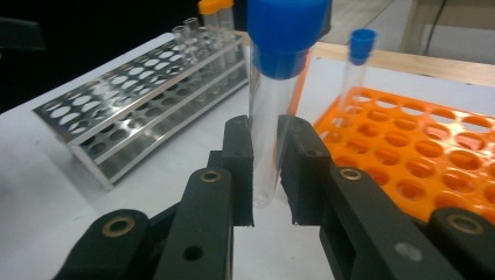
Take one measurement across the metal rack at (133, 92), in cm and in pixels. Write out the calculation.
Real span ≈ 22.9 cm
Opposite edges: (70, 150), (230, 25)
Span in pixels = √((230 − 70)² + (150 − 25)²) = 203 px
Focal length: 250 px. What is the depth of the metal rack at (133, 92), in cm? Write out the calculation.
Depth = focal length × real span ÷ span in pixels = 250 × 22.9 ÷ 203 = 28.2 cm
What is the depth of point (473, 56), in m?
1.394
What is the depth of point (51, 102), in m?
0.279
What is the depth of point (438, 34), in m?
1.246
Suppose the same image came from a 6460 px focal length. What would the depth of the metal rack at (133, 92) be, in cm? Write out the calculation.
Depth = focal length × real span ÷ span in pixels = 6460 × 22.9 ÷ 203 = 728.7 cm
